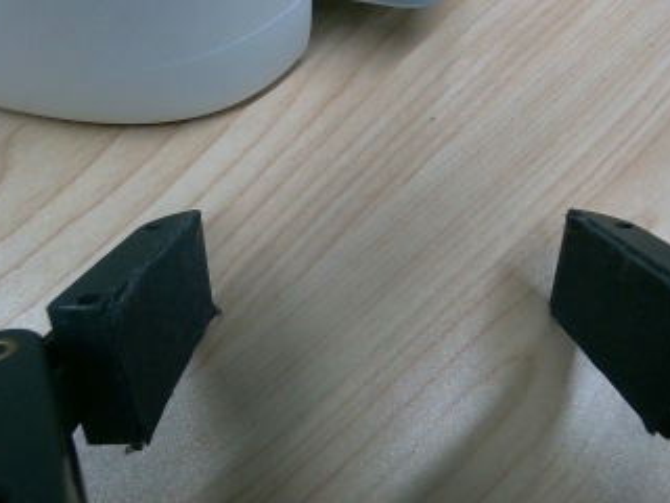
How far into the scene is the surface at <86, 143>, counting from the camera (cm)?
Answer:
12.2
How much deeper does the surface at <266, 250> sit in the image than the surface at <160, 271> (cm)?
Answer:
3.2
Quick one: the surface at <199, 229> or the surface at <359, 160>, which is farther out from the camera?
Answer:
surface at <359, 160>
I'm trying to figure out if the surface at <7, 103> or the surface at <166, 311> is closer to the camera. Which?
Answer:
surface at <166, 311>
